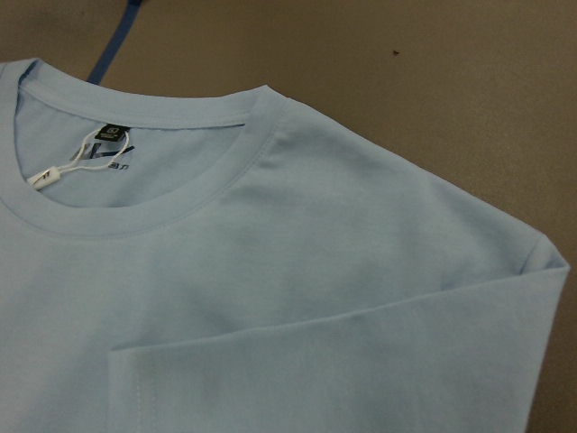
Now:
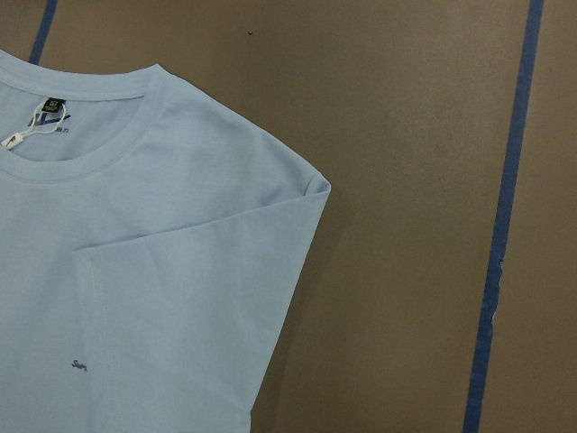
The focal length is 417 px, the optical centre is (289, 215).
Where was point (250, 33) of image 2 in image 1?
[394, 54]
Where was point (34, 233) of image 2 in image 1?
[51, 317]
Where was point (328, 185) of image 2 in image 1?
[561, 259]
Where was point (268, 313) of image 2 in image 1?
out of view
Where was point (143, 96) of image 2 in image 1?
[244, 124]
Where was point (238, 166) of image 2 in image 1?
[393, 224]
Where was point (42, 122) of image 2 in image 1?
[92, 155]
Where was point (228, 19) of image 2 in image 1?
[364, 37]
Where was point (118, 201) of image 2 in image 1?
[194, 272]
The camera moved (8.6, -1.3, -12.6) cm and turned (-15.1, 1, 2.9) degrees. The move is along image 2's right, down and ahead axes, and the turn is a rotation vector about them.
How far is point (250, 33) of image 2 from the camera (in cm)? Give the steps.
In image 1: (394, 54)
Lens distortion: small
With the camera's turn undone = (394, 54) rotated by (15.1, -1, -2.9) degrees = (390, -95)
Disparity in x = 390 - 250 = 140 px
Pixels from centre = 390 - 289 = 101 px
Depth = (focal length * move right - pixels from centre * move ahead) / disparity = (417 * 8.6 - 101 * (-12.6)) / 140 = (3586.2 - (-1272.6)) / 140 = 4858.8 / 140 = 34.7 cm
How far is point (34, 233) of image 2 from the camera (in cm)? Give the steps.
In image 1: (51, 317)
Lens distortion: small
With the camera's turn undone = (51, 317) rotated by (15.1, -1, -2.9) degrees = (52, 217)
Disparity in x = 52 - 34 = 18 px
Pixels from centre = 52 - 289 = -237 px
Depth = (focal length * move right - pixels from centre * move ahead) / disparity = (417 * 8.6 - (-237) * (-12.6)) / 18 = (3586.2 - 2986.2) / 18 = 600 / 18 = 33.3 cm
